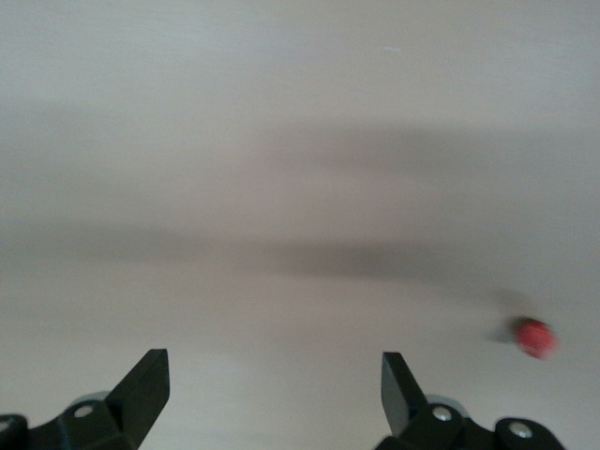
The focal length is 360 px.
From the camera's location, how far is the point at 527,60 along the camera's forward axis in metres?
0.262

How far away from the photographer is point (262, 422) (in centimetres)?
39.3

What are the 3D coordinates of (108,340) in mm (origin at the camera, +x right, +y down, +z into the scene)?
(-193, 114, 358)

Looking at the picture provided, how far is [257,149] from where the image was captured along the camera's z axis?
28.9cm

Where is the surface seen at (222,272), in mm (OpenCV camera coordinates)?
(-72, 42, 329)

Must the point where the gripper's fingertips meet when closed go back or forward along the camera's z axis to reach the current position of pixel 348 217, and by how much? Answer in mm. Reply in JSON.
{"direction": "forward", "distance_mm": 144}

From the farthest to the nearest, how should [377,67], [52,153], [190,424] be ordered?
1. [190,424]
2. [52,153]
3. [377,67]

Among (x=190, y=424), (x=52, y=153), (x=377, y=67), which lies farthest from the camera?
(x=190, y=424)

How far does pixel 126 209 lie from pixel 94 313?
0.384 feet

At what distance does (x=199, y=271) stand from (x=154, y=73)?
6.58 inches

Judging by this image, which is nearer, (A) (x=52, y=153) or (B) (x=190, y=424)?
(A) (x=52, y=153)

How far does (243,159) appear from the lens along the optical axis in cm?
29.2

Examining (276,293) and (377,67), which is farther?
(276,293)

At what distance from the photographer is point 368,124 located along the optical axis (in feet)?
0.918

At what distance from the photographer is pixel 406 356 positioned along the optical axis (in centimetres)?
35.8

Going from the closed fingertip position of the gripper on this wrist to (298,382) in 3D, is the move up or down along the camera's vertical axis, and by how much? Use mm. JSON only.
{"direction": "down", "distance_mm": 102}

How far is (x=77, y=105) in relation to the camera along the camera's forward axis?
0.280 metres

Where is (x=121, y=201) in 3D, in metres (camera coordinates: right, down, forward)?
(-0.154, -0.022, 0.306)

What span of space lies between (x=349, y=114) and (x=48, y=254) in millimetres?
293

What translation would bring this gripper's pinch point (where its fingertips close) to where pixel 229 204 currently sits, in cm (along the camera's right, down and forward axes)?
(-5.1, -7.8, 14.2)

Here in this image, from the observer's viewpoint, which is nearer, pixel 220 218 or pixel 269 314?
pixel 220 218

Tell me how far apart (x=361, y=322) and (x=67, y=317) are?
0.285 meters

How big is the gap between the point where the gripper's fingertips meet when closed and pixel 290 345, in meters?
0.200

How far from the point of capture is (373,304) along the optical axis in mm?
337

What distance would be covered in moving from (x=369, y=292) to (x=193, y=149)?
7.78 inches

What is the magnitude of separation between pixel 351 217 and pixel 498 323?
7.08 inches

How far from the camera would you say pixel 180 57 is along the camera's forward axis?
0.872 ft
